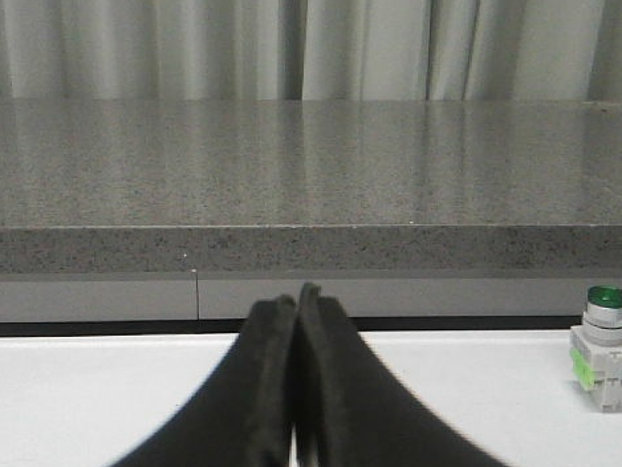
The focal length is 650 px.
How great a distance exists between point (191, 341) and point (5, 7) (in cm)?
74.8

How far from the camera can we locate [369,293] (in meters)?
0.55

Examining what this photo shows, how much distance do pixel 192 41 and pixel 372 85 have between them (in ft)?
1.00

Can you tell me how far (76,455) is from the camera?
1.335 feet

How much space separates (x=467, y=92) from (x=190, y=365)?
0.78 m

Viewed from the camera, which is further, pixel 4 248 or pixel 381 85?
pixel 381 85

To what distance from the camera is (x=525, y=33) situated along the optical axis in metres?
1.13

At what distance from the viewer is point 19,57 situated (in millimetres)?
1032

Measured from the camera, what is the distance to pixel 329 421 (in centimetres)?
8.1

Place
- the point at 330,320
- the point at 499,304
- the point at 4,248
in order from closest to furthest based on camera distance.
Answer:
the point at 330,320, the point at 4,248, the point at 499,304

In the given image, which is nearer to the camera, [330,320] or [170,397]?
[330,320]

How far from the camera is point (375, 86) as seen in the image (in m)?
1.09

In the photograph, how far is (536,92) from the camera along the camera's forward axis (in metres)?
1.16

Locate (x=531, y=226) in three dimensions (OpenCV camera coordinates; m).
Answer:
(0.173, -0.006, 0.520)

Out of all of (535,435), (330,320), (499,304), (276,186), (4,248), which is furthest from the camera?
(276,186)

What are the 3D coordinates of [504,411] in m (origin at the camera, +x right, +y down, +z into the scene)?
(0.131, 0.120, 0.457)

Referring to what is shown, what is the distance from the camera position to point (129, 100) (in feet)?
3.51

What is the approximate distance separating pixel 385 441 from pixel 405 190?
545 mm

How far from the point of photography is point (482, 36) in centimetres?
106.4

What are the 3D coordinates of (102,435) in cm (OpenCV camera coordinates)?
(-13.3, 12.9, 42.5)

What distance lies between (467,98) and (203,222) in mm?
721

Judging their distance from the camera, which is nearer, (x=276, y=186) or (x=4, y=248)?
(x=4, y=248)

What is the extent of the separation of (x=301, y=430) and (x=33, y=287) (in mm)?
477
